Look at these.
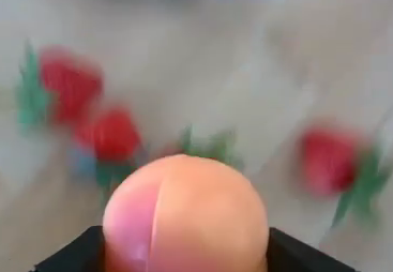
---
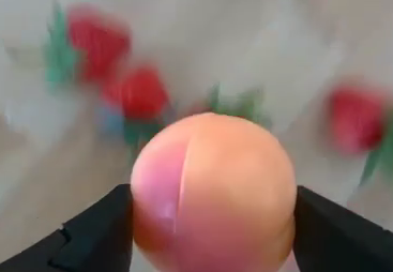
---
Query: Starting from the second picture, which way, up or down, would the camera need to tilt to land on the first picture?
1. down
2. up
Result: 2
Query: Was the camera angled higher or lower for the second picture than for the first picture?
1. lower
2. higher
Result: 1
